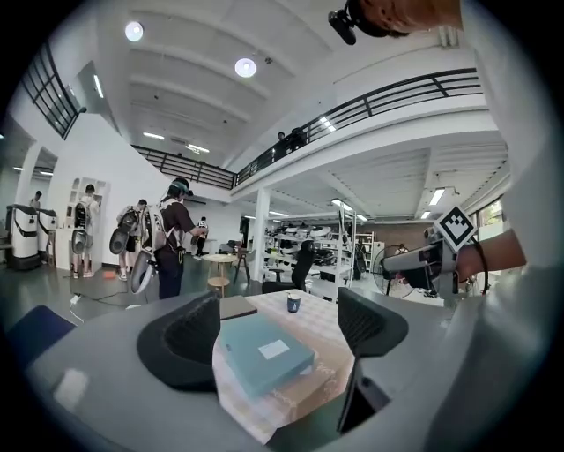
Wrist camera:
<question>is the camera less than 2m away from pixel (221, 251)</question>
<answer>no</answer>
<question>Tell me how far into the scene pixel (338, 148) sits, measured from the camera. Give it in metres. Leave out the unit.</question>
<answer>1.76</answer>
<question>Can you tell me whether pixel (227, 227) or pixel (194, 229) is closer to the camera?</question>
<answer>pixel (194, 229)</answer>
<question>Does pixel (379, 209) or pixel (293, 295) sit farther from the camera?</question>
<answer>pixel (379, 209)</answer>
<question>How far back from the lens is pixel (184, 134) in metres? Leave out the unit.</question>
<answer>5.25</answer>
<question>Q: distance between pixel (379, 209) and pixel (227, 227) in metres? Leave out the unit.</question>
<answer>6.81</answer>
